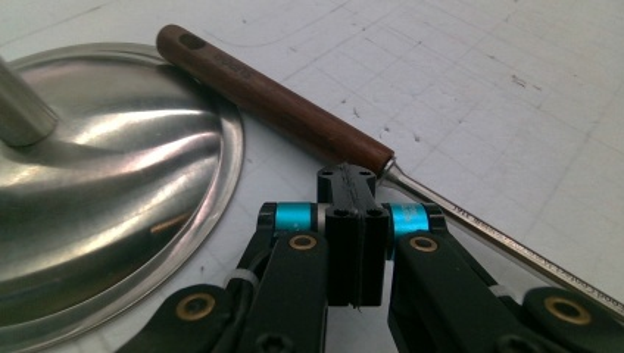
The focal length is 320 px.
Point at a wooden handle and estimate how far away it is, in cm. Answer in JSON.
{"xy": [325, 136], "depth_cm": 12.5}
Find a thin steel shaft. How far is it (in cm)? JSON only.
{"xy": [395, 180], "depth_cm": 12.1}
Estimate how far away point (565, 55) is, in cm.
18.0
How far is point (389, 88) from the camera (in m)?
0.160
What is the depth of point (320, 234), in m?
0.071
